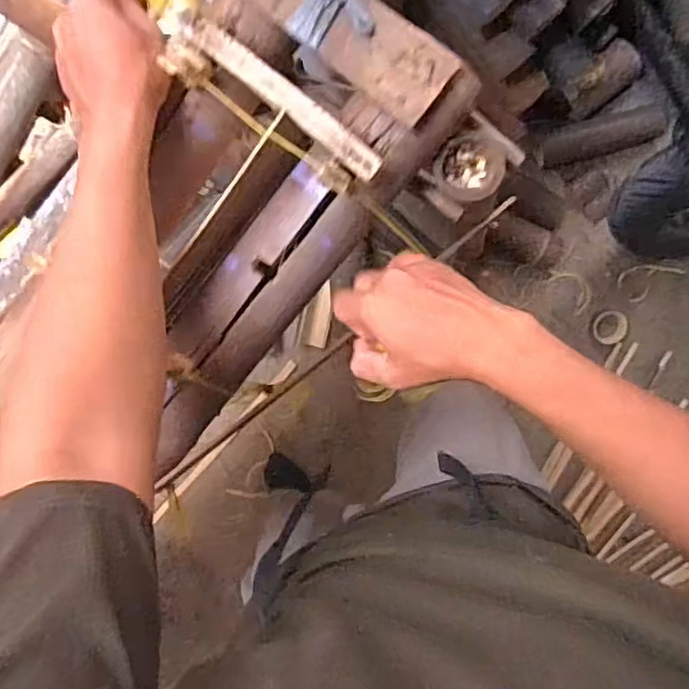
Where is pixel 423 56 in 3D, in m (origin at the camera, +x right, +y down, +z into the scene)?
(0.055, -0.201, 0.448)

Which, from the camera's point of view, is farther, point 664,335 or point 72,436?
point 664,335

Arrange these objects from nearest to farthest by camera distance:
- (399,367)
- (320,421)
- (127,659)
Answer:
(127,659), (399,367), (320,421)

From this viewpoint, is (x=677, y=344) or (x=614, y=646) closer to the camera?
(x=614, y=646)

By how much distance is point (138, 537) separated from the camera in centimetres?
32.6

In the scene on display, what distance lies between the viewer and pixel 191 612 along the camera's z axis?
1547 millimetres

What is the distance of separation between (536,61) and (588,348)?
640mm

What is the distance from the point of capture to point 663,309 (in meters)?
1.360

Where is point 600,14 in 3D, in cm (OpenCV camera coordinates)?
(41.0, -53.0, 103.2)

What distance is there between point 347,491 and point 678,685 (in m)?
1.316

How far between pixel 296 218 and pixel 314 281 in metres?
0.054

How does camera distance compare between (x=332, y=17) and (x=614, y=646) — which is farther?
(x=332, y=17)

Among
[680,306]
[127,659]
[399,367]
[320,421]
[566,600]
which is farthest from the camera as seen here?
[320,421]

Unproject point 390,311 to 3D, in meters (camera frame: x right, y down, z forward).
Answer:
(0.032, -0.023, 0.451)

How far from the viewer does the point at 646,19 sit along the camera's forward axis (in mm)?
1234

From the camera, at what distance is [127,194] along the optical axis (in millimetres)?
434

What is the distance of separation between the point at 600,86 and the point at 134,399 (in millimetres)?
1195

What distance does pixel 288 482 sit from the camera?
1542 millimetres

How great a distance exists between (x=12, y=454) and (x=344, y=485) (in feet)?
4.125

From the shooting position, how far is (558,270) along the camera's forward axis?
1367 millimetres

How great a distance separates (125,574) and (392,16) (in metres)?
0.394

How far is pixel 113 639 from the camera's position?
0.269 meters

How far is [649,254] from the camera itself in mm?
1312
